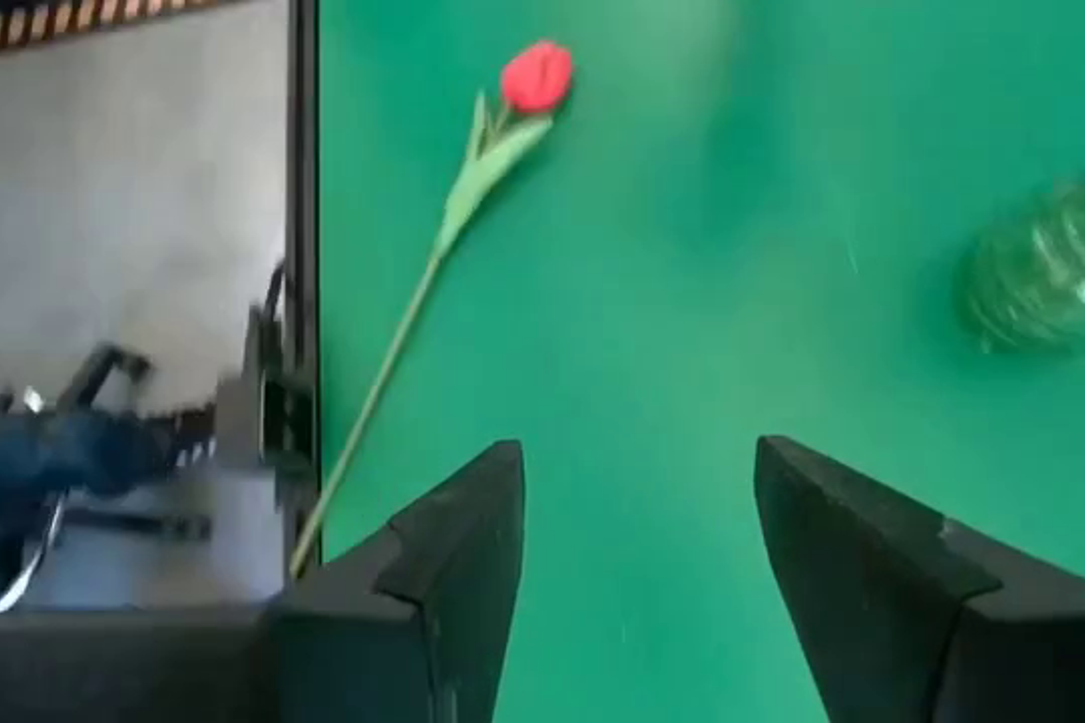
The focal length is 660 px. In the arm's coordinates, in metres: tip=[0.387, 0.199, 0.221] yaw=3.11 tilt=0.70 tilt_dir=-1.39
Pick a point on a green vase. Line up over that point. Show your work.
Green vase: pixel (1077, 264)
Where the gripper would land: (670, 537)
Gap right in the picture ≈ 0.161 m
Gap up in the picture ≈ 0.095 m
Picture right, in the arm's axes = (cos(yaw), sin(yaw)) = (cos(3.11), sin(3.11)) = (-1.000, 0.032)
Picture up, in the arm's axes = (-sin(yaw), cos(yaw)) = (-0.032, -1.000)
Move = gap right * picture right + gap up * picture up = 0.161 * (-1.000, 0.032) + 0.095 * (-0.032, -1.000) = (-0.164, -0.090) m
Target = tip + move = (0.387, 0.199) + (-0.164, -0.090) = (0.223, 0.109) m
Distance to move = sqrt((-0.164)^2 + (-0.090)^2) = 0.187 m
Lined up before moving (within 0.02 m)? 0.187 >= 0.02, so no
